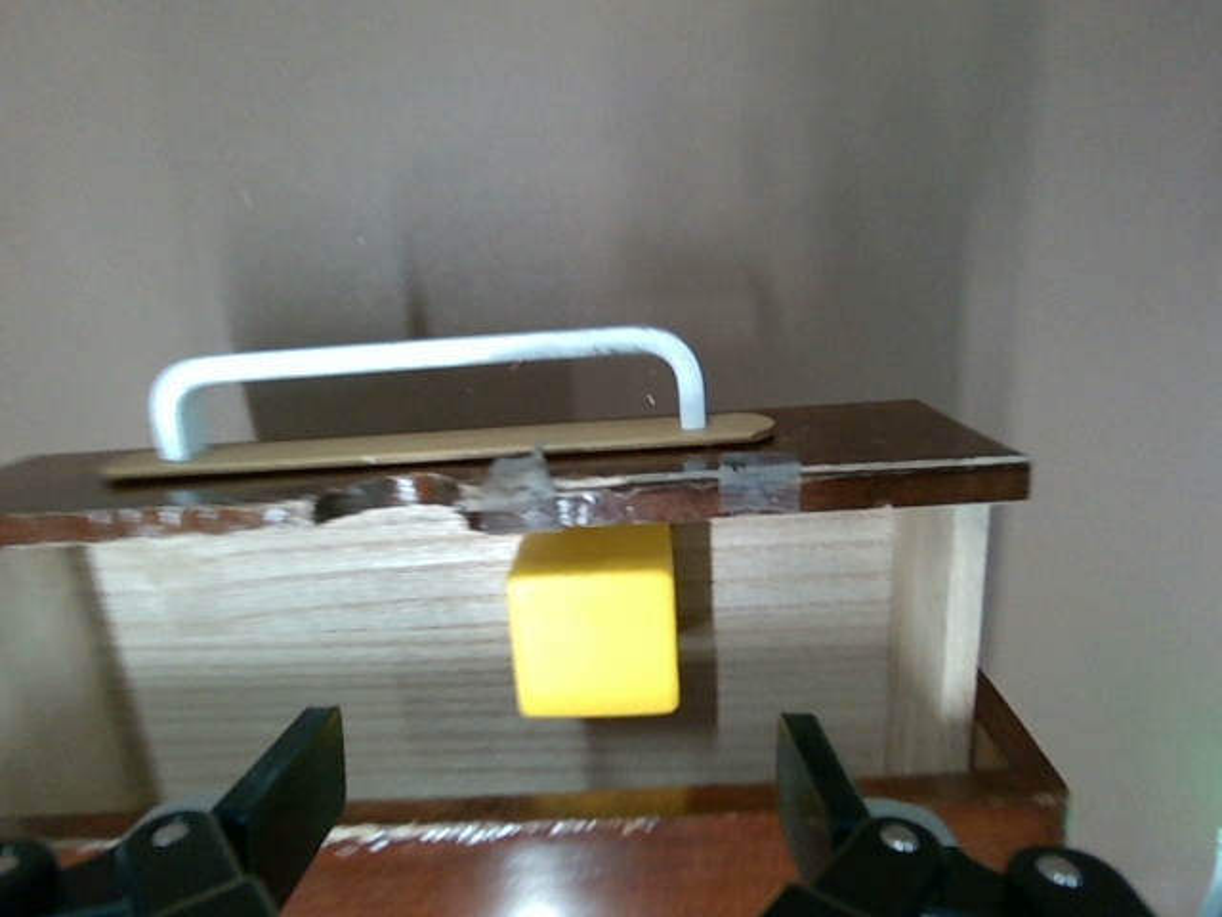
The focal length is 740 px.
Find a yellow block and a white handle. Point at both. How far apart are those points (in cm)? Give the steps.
Yellow block: pixel (592, 591), depth ≈ 22.5 cm
White handle: pixel (180, 440), depth ≈ 22.4 cm
Difference in the image plane ≈ 13.4 cm
Depth difference = 22.5 - 22.4 = 0.1 cm
Total distance = √(difference in the image plane² + depth difference²) = √(13.4² + 0.1²) = 13.4 cm
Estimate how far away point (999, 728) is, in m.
0.215
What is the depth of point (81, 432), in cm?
39.3
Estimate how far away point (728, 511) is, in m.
0.182
